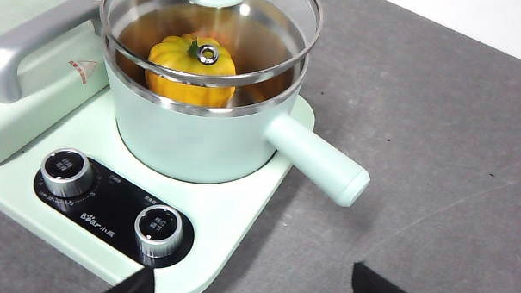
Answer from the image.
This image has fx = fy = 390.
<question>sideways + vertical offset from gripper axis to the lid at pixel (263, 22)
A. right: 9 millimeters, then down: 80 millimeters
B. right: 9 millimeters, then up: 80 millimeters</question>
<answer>B</answer>
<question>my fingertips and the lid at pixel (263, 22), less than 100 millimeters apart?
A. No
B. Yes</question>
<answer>A</answer>
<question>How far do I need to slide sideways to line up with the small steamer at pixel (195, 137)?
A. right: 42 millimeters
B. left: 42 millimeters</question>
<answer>B</answer>
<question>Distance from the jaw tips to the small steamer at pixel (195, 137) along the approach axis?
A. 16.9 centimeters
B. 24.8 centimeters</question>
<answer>A</answer>
